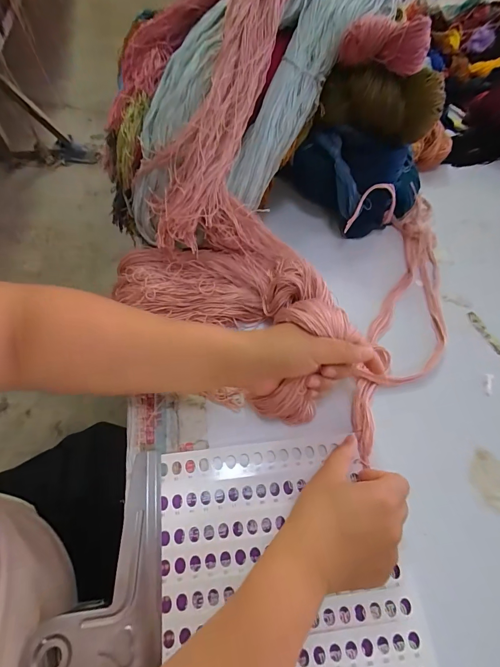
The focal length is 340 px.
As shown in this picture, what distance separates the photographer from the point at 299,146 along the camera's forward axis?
46.0 cm

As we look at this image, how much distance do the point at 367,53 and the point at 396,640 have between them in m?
0.578

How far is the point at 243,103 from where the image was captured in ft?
1.216

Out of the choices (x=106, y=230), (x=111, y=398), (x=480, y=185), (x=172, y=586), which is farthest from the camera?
(x=106, y=230)

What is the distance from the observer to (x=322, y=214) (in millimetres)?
504

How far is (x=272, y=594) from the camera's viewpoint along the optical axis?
24.6cm

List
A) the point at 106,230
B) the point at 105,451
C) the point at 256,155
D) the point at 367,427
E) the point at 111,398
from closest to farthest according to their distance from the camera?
the point at 367,427 < the point at 256,155 < the point at 105,451 < the point at 111,398 < the point at 106,230

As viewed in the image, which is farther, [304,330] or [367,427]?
[367,427]

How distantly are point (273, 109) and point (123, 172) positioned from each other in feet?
0.643

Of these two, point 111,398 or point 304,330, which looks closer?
point 304,330

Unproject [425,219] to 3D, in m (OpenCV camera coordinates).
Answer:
(0.262, -0.171, 0.514)

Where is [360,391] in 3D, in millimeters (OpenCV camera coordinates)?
(123, 65, 383)

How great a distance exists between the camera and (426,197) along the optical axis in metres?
0.528

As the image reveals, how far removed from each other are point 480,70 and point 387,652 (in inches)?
35.01

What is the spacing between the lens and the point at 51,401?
3.130 ft

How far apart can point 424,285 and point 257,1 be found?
37.4 cm

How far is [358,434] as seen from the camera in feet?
1.176

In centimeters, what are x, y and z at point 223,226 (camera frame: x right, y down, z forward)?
(-3.1, -12.8, 41.2)

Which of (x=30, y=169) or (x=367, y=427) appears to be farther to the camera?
(x=30, y=169)

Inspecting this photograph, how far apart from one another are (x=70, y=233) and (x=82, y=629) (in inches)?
46.86

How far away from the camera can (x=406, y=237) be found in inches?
19.39

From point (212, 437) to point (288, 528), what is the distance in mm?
121

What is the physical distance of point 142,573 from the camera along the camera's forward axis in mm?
304
